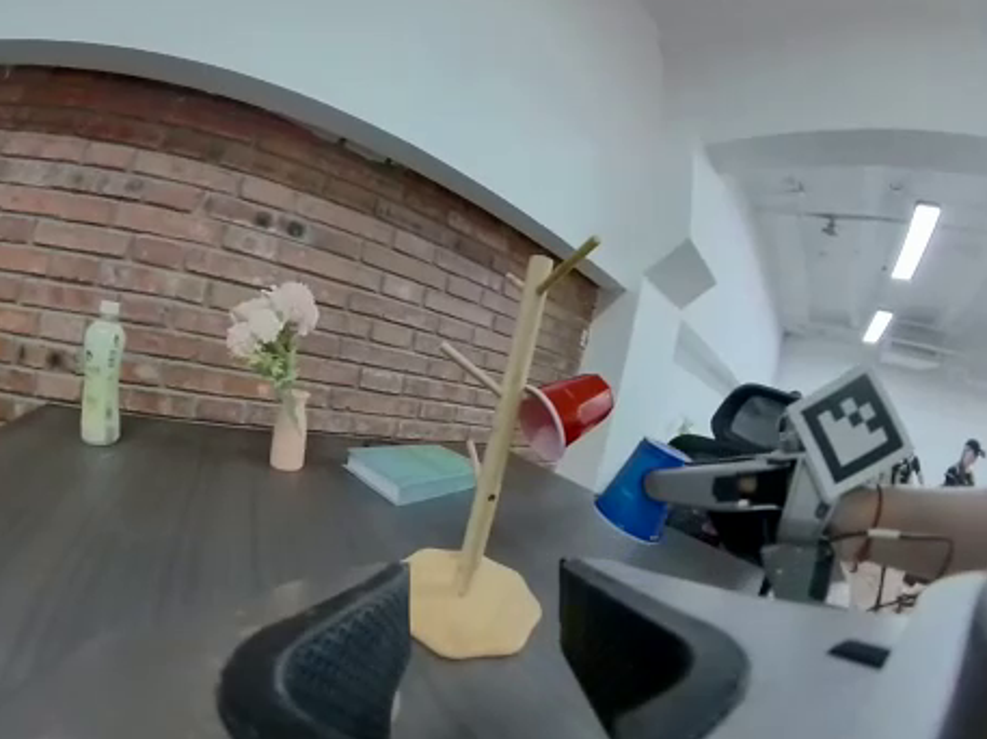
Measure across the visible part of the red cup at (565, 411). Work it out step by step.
Physical size ≈ 5.4 cm
Opposite edges: (544, 387), (584, 433)
Size in pixels = √((584 − 544)² + (433 − 387)²) = 61 px
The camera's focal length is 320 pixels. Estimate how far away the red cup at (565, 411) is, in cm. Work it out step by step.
Depth = focal length × physical size / size in pixels = 320 × 5.4 / 61 = 28.3 cm
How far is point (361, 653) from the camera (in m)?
0.063
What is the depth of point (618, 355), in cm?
114.6
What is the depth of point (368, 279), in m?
0.735
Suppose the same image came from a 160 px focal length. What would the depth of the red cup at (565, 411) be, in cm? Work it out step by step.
Depth = focal length × physical size / size in pixels = 160 × 5.4 / 61 = 14.2 cm
